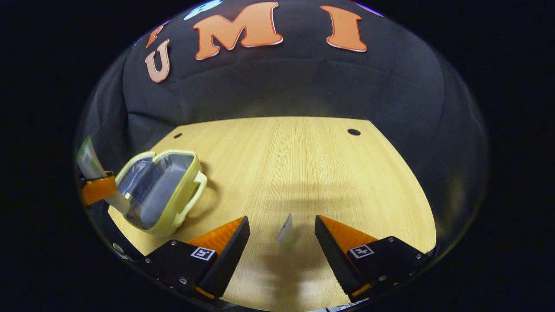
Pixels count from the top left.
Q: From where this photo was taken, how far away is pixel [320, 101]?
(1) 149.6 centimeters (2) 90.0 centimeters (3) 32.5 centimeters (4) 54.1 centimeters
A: (4) 54.1 centimeters
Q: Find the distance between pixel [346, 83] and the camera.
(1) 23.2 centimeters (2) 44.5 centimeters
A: (2) 44.5 centimeters
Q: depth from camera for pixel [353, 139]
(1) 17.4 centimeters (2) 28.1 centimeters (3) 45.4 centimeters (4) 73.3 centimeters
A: (3) 45.4 centimeters
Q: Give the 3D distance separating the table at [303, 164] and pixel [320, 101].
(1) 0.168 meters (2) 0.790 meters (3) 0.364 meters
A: (3) 0.364 meters
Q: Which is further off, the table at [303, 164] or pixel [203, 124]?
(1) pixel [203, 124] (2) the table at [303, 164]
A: (1) pixel [203, 124]
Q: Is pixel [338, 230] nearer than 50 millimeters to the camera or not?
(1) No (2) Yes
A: (1) No
